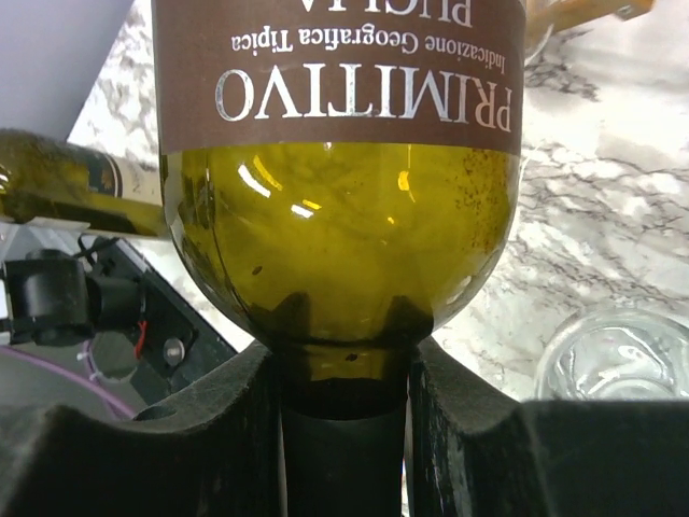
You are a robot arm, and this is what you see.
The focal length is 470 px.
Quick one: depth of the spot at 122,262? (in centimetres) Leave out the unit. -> 57.5
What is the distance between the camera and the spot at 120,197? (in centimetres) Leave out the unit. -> 41.9
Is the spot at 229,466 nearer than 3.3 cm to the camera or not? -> Nope
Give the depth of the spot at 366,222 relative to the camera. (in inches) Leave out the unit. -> 3.2
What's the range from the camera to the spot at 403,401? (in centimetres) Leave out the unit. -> 10.9
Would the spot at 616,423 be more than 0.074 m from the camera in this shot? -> Nope
